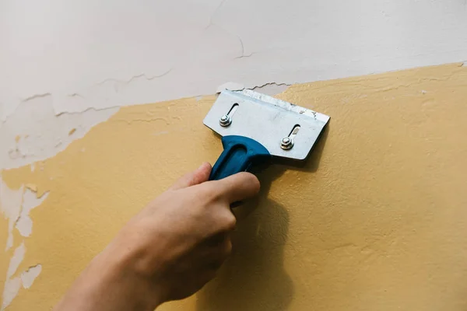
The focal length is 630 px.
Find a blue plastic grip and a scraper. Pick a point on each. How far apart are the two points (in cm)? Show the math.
Blue plastic grip: pixel (239, 156), depth ≈ 53.3 cm
Scraper: pixel (261, 131), depth ≈ 54.7 cm
Offset across the image ≈ 3.0 cm
Depth offset = 54.7 - 53.3 = 1.4 cm
Distance = sqrt(offset across the image^2 + depth offset^2) = sqrt(3.0^2 + 1.4^2) = 3.3 cm
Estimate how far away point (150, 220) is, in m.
0.479
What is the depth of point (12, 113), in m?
0.710
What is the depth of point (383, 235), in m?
0.501
